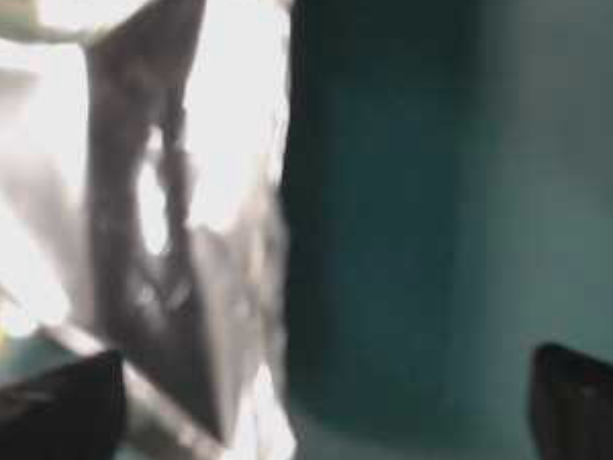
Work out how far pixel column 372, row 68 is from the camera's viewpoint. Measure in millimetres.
That's 224 mm.
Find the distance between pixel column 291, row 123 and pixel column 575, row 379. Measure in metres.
Straight line: 0.114 m.
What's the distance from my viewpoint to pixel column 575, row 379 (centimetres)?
Approximately 13.5 cm.
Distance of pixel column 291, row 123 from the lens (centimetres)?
Maybe 24.0 cm.
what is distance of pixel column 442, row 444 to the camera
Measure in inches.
I'd say 9.3 in.
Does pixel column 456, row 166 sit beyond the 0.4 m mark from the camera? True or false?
False
